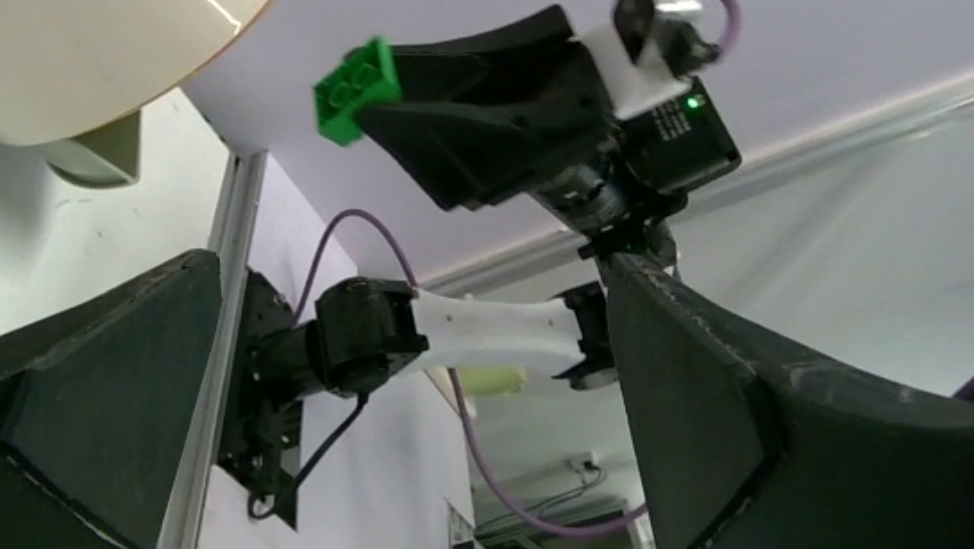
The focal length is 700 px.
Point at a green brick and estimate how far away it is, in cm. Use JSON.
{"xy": [363, 81], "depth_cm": 33.7}
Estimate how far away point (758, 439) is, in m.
0.078
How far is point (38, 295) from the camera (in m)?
0.423
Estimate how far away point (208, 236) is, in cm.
63.7
